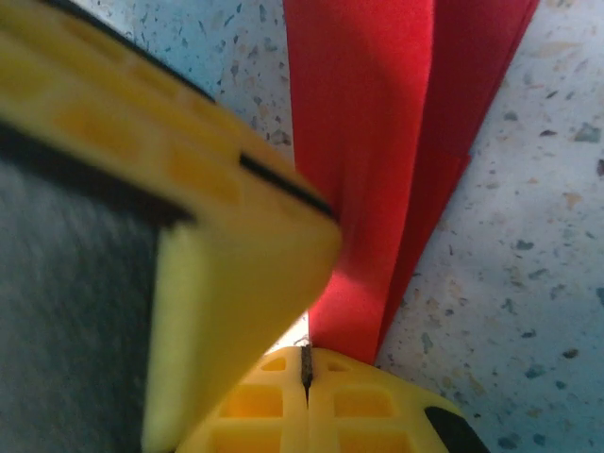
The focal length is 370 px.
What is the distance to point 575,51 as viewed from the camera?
0.185ft

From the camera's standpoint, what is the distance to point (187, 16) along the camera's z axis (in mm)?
99

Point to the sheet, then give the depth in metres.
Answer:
[377,142], 0.072 metres

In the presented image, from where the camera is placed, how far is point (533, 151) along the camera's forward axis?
0.202 feet

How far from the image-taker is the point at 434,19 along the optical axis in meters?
0.062

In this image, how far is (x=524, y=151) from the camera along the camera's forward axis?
0.062 meters

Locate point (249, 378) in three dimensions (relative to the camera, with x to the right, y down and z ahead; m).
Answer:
(-0.011, 0.030, 0.073)

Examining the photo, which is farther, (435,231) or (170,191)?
(435,231)

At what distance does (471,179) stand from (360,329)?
0.128 feet

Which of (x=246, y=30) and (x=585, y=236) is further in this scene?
(x=246, y=30)

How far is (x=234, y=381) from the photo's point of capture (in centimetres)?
5.1

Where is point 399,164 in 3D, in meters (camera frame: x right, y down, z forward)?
(0.018, -0.012, 0.070)

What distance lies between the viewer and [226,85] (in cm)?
9.6

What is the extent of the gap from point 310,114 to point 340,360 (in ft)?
0.179

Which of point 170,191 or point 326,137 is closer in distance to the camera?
point 170,191

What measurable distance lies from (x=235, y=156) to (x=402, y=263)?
0.126ft

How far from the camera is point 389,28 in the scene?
0.219 feet
